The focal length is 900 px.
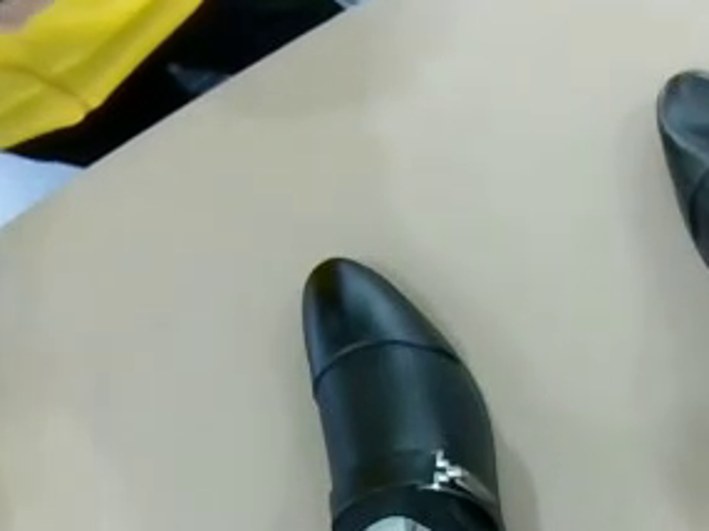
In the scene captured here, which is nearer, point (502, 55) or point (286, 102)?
point (502, 55)

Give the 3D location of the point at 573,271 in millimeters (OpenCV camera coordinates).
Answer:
(125, 2, 505)

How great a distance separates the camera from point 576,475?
1.575 ft

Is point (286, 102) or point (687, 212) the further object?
point (286, 102)

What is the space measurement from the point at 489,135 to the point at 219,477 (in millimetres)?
274

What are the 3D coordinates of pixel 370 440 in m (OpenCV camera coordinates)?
(0.008, 0.089, 0.456)

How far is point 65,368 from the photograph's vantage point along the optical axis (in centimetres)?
63.0

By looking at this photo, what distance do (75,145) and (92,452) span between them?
18.76 inches

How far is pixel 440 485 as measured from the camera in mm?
425

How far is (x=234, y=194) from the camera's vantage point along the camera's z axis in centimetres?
60.2

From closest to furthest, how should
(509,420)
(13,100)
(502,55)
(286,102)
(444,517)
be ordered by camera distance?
1. (444,517)
2. (509,420)
3. (502,55)
4. (286,102)
5. (13,100)

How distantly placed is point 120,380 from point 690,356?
14.76 inches

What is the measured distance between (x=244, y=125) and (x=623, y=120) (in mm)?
253

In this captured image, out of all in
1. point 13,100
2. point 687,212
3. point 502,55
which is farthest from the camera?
point 13,100

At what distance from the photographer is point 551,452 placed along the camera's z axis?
1.603 feet

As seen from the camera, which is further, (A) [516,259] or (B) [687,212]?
(A) [516,259]

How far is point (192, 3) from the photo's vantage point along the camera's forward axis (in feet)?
2.784

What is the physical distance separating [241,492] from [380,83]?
10.88 inches

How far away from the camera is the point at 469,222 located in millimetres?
535

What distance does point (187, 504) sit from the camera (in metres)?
0.570

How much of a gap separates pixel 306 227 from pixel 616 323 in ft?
0.672

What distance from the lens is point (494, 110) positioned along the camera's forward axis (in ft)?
1.783

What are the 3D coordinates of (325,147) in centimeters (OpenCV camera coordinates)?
(-1.8, -7.7, 58.2)
